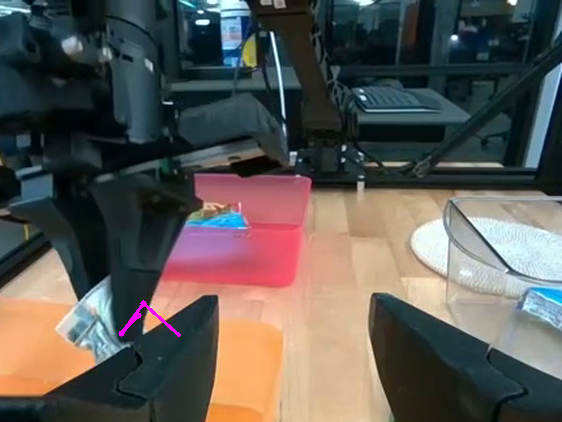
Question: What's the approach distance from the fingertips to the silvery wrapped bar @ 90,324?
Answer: Roughly 7.1 centimetres.

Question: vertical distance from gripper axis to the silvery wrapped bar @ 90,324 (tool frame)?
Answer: Roughly 4.7 centimetres down.

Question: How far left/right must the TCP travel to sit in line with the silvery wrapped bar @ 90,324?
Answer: My estimate is 8.6 centimetres left.

